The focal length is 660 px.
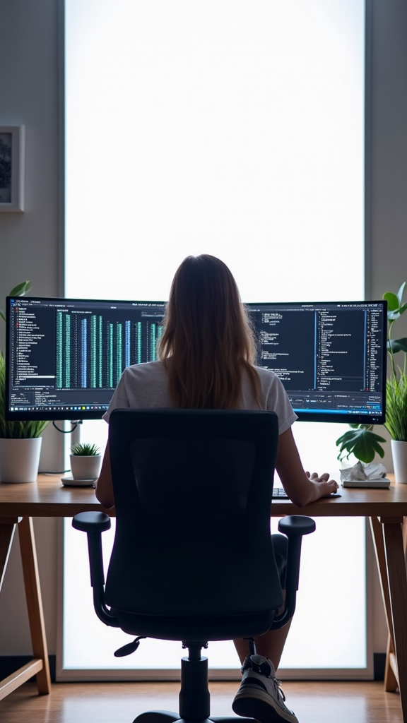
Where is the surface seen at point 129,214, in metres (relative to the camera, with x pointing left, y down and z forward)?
(0.30, -0.59, 2.63)

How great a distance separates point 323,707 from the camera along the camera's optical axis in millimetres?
2291

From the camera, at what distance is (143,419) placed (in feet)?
4.41

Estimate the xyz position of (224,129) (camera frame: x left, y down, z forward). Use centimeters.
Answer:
(-8, -93, 263)

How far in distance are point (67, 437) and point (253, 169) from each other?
1302mm

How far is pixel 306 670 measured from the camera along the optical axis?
8.31ft

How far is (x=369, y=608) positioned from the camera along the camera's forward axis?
2.56 m

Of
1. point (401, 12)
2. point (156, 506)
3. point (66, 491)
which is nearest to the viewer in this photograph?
point (156, 506)

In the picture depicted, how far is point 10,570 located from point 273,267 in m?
1.59

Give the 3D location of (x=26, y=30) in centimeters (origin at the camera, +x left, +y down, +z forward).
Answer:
(70, -131, 259)

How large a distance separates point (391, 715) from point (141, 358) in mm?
1481

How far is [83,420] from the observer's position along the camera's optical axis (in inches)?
99.7

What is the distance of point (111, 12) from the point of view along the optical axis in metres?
2.61

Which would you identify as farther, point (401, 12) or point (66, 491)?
point (401, 12)

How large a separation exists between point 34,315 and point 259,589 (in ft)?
4.00

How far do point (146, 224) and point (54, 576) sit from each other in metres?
1.43

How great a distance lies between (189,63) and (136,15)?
281mm

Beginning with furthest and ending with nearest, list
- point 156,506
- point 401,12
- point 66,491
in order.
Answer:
point 401,12, point 66,491, point 156,506

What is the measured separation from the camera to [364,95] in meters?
2.61

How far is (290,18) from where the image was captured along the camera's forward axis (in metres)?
2.62

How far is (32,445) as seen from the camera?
2.30m

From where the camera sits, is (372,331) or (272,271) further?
(272,271)

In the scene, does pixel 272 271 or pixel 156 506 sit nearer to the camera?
pixel 156 506
